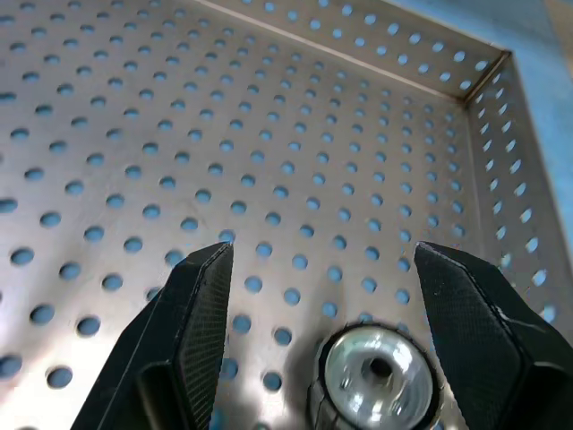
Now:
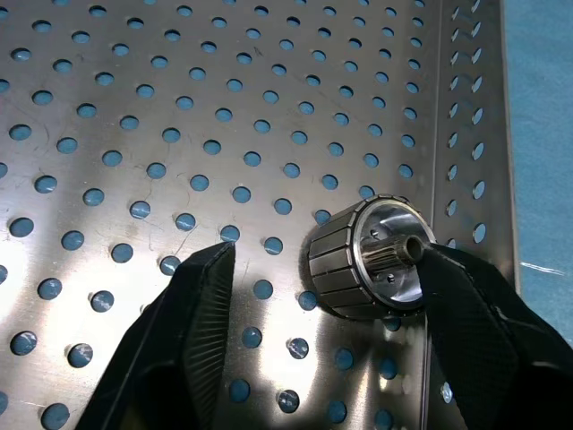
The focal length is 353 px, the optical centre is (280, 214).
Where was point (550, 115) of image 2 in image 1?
out of view
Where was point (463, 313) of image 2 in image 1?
on the gripper
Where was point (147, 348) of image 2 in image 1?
on the gripper
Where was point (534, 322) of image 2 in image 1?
on the gripper
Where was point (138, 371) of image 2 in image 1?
on the gripper
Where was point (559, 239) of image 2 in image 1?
out of view
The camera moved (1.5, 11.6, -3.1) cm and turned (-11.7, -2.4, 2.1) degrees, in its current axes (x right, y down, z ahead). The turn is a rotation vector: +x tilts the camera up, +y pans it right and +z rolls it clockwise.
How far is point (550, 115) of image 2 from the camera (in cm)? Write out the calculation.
Same point in image 1: out of view, so can't triangulate
Estimated depth ≈ 17.4 cm
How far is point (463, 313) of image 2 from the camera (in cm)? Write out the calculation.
Same point in image 1: it moves with the camera, so can't triangulate
Estimated depth ≈ 7.5 cm
